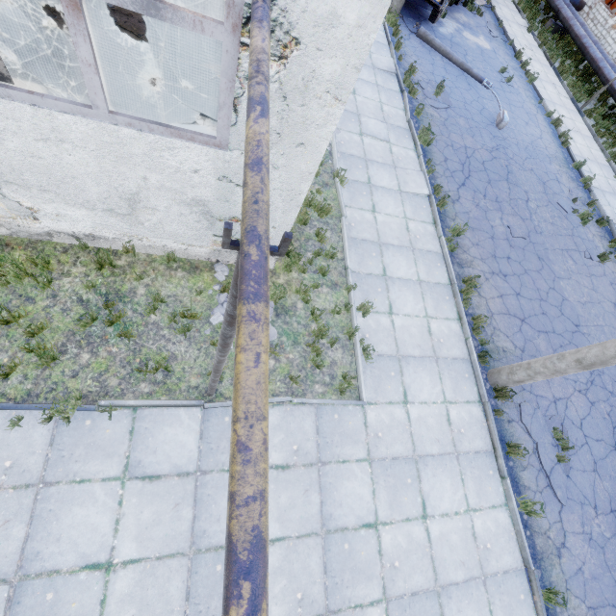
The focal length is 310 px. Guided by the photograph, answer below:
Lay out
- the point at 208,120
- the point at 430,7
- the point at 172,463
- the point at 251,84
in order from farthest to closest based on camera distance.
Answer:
the point at 430,7 → the point at 172,463 → the point at 208,120 → the point at 251,84

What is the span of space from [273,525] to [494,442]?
490 centimetres

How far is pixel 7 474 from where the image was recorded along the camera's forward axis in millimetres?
4082

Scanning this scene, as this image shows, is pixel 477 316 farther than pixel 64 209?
Yes

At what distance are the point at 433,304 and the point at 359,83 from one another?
27.6ft

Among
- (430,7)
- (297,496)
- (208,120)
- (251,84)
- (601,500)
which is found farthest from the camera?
(430,7)

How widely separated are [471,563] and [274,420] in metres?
4.36

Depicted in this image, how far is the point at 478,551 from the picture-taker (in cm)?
566

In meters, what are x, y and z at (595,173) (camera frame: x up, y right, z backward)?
(5.65, 12.08, -12.95)

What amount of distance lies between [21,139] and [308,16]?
3.56 m

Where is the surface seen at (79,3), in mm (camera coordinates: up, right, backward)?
(2567, -1926, -2596)

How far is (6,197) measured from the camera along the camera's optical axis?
4457 mm

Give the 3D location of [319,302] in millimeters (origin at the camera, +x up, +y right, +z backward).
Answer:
(115, 240, -6676)

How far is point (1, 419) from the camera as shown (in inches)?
159

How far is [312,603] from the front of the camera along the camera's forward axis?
15.0ft

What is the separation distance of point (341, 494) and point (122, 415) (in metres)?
3.80

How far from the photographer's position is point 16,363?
14.7ft

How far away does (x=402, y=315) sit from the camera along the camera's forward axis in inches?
287

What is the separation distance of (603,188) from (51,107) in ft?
63.6

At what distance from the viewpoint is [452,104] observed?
12.3 metres

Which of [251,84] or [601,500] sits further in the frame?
[601,500]

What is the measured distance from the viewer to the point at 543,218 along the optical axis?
1111 centimetres

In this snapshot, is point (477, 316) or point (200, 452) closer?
point (200, 452)
